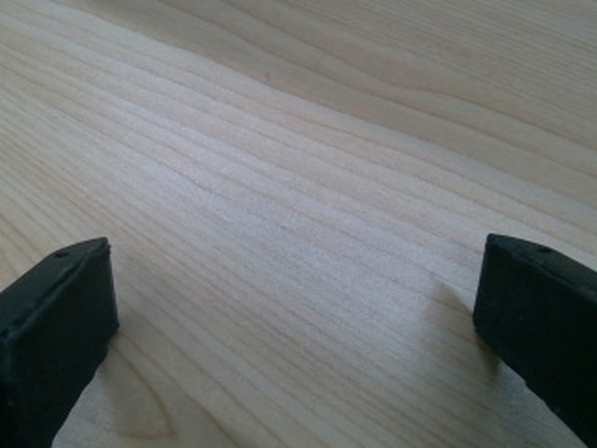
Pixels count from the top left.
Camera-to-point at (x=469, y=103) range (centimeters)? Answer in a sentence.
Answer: The range from the camera to the point at (x=469, y=103) is 14 cm.
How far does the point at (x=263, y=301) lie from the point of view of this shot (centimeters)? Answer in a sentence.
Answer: The point at (x=263, y=301) sits 10 cm from the camera.
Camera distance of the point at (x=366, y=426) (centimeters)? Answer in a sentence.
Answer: In this image, the depth of the point at (x=366, y=426) is roughly 9 cm.
